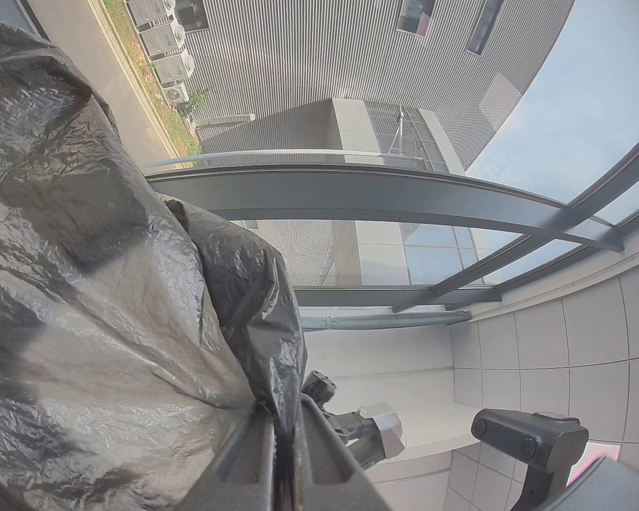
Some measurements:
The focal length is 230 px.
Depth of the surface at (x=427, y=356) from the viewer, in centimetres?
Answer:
312.1
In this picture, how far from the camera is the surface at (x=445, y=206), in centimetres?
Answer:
76.1
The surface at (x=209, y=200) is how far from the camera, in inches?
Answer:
25.8
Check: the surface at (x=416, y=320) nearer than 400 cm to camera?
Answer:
Yes
